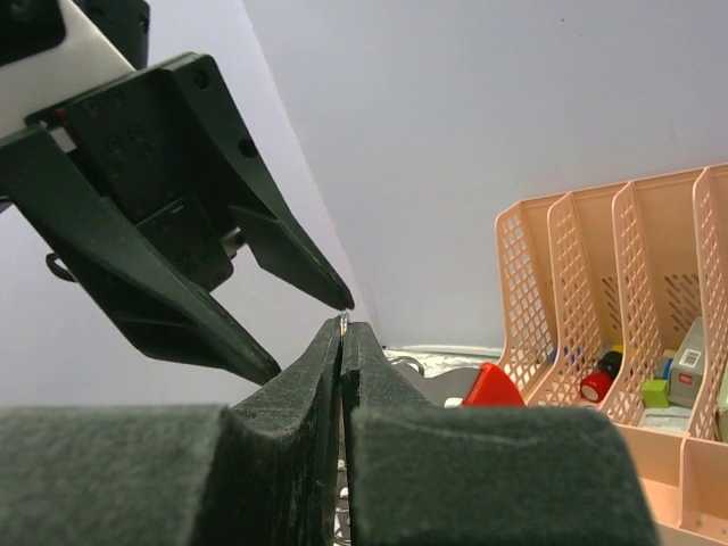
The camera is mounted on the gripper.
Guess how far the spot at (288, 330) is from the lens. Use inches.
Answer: About 36.1 inches.
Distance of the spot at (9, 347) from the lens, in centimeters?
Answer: About 61.5 centimeters.
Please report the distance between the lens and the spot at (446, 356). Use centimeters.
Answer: About 89.7 centimeters.
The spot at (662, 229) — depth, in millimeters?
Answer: About 571 millimeters.
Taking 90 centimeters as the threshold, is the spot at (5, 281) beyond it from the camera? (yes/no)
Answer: No.
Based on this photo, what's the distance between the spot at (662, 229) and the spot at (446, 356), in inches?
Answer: About 17.8 inches.
